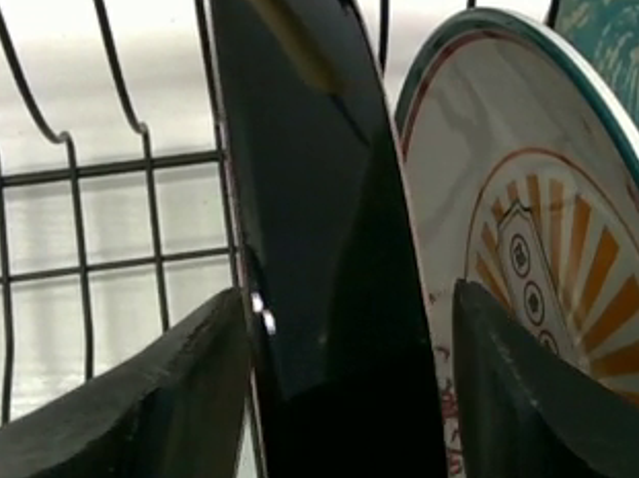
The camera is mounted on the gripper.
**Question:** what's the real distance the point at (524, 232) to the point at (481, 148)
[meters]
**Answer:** 0.028

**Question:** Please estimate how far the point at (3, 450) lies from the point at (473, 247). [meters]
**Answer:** 0.184

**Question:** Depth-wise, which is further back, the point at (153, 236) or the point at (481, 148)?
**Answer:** point at (153, 236)

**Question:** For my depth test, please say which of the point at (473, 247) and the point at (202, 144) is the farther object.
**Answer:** point at (202, 144)

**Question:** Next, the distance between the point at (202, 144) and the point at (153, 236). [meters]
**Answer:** 0.042

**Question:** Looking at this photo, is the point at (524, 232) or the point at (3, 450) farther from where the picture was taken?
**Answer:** point at (524, 232)

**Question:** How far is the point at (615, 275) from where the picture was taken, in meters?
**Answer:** 0.171

